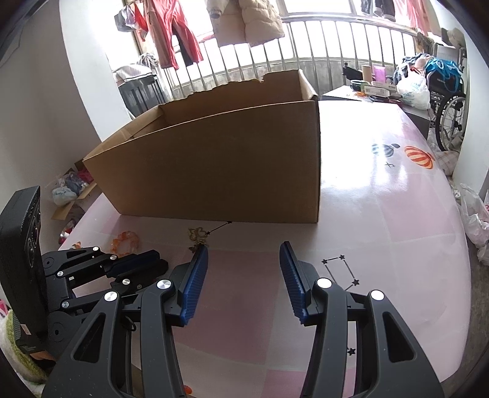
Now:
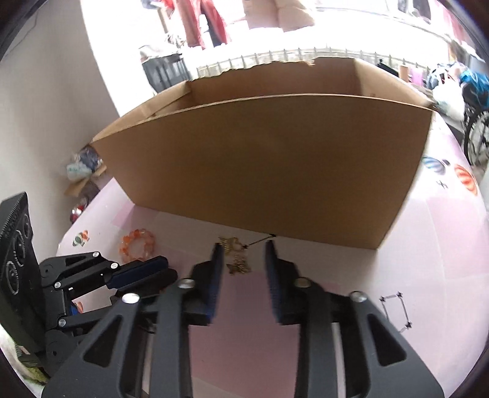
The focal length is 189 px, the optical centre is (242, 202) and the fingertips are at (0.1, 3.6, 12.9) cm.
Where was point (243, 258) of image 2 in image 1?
[206, 242]
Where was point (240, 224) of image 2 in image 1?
[206, 217]
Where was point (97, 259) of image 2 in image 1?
[97, 253]
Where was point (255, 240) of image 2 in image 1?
[215, 227]
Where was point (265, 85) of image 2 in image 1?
[223, 102]
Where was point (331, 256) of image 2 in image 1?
[277, 232]
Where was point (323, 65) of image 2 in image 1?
[271, 80]
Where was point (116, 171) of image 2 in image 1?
[103, 185]
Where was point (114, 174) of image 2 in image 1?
[102, 189]
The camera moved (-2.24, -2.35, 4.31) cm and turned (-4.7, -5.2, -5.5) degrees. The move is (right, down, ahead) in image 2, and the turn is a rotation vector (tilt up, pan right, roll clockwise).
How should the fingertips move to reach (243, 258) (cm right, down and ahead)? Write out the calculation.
In image 1: (206, 242)
Lens distortion: small
With the camera's turn undone = (206, 242) rotated by (4.7, 5.2, 5.5) degrees = (221, 223)
Parallax in y = 223 − 258 = -35 px
Pixels from centre = 223 − 202 = 21 px
Depth = (focal length × move down − pixels from centre × move ahead) ÷ parallax = (189 × (-2.35) − 21 × 4.31) ÷ (-35) = (-444.15 − 90.51) ÷ (-35) = -534.66 ÷ (-35) = 15.3 cm
Right of the camera = (x − centre x) × depth ÷ focal length = (243 − 242) × 15.3 ÷ 189 = 0.1 cm
Down from the camera = (y − centre y) × depth ÷ focal length = (258 − 202) × 15.3 ÷ 189 = 4.5 cm
Offset = (right, down, depth) − fingertips = (0.1, 4.5, 15.3) − (0.1, 3.6, 12.9) = (0.0, 0.9, 2.4) cm
Between the fingers? no
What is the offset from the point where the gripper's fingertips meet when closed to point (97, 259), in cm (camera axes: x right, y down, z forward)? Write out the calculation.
In image 1: (97, 253)
Lens distortion: too large to triangulate
Depth by eye ≈ 12.9 cm
Right of the camera ≈ -13.2 cm
Down from the camera ≈ 5.2 cm
Offset = (right, down, depth) − fingertips = (-13.2, 5.2, 12.9) − (0.1, 3.6, 12.9) = (-13.3, 1.6, 0.0) cm
Between the fingers? no
